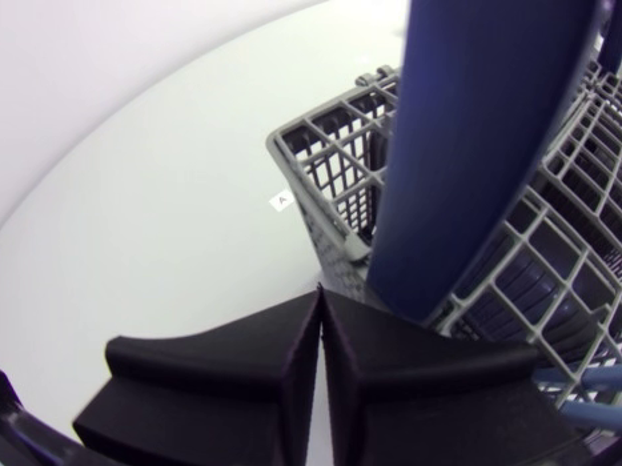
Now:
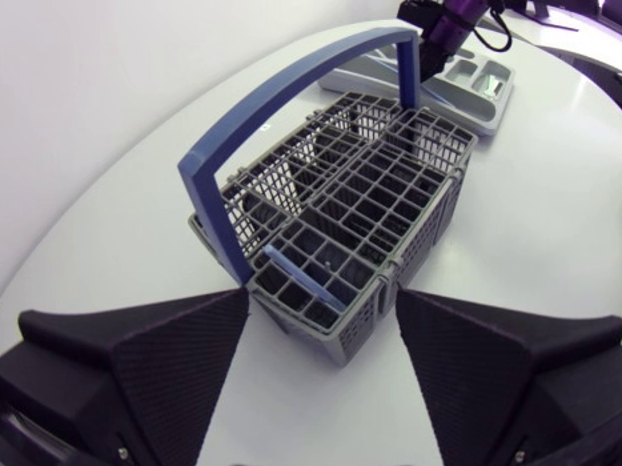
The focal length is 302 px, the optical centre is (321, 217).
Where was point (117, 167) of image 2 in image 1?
[155, 89]
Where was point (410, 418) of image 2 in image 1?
out of view
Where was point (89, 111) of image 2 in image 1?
[129, 19]
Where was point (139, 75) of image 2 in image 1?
out of view
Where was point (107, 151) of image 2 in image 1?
[145, 70]
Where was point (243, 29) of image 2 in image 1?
out of view
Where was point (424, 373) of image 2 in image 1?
on the gripper
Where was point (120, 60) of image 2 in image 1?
out of view
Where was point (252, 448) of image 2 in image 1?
out of view
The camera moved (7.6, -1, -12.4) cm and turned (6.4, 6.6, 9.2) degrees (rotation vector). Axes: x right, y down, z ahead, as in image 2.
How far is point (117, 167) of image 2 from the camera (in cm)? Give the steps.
Match in image 1: (155, 89)
Lens distortion: too large to triangulate
Depth by eye ≈ 51.3 cm
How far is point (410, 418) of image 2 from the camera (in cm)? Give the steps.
Match in image 1: out of view, so can't triangulate
Depth by eye ≈ 21.1 cm
